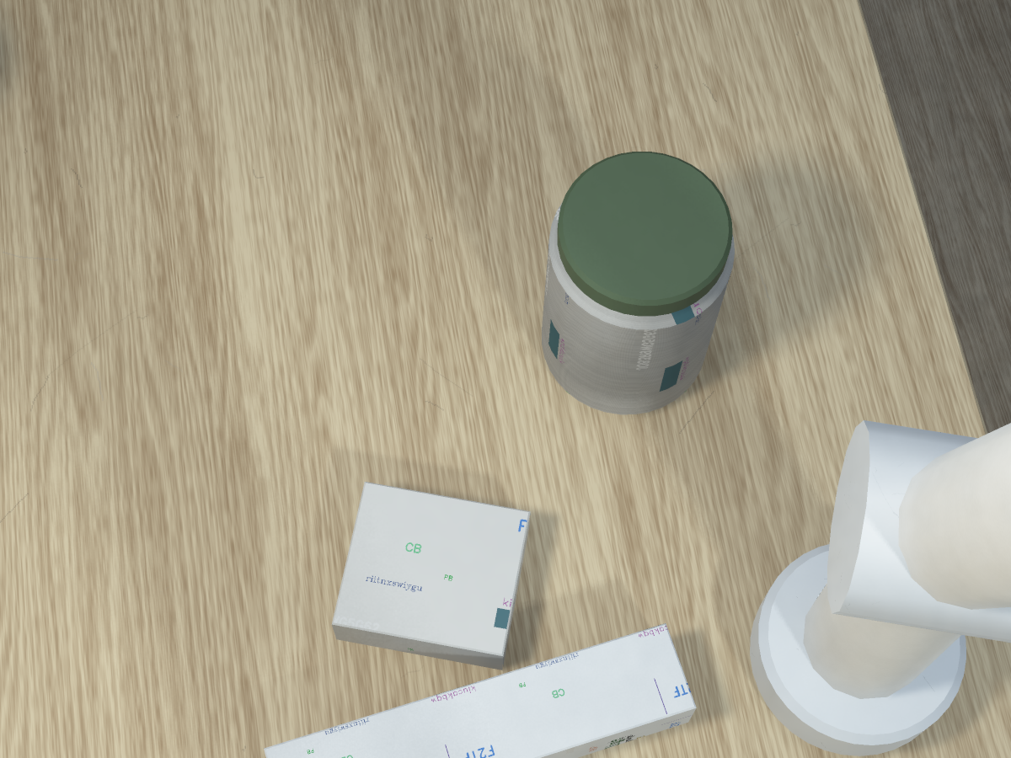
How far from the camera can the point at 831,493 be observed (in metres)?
0.842

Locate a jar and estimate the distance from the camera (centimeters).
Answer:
(634,281), 74.2 centimeters

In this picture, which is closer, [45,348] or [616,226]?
[616,226]

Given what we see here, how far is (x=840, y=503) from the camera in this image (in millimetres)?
655

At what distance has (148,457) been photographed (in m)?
0.844

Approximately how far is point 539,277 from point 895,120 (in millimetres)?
1224

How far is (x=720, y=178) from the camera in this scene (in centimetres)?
91.2

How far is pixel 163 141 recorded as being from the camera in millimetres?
916

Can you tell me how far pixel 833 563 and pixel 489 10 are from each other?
0.434 meters

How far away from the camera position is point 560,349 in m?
0.820

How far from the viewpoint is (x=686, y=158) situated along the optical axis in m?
0.916

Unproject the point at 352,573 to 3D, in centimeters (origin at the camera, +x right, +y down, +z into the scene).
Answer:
(-7.2, 9.2, 79.1)

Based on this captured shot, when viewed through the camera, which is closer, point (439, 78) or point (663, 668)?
point (663, 668)

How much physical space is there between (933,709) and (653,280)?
0.234m

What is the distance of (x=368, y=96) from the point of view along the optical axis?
3.047 feet

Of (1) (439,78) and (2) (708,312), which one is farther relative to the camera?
(1) (439,78)

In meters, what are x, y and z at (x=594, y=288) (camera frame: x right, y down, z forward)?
(0.039, -0.040, 0.743)

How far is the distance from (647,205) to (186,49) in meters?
0.321
